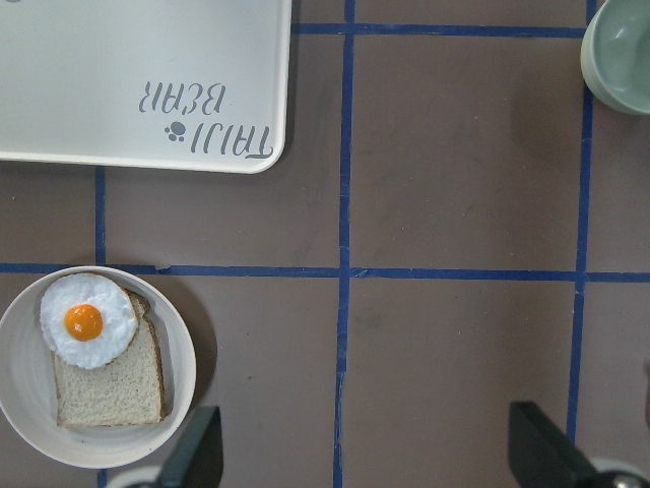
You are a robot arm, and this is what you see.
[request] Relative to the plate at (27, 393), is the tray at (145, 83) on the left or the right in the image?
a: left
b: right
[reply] b
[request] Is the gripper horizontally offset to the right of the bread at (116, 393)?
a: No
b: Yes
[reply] b
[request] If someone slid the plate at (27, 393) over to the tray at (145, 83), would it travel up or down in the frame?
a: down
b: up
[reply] b
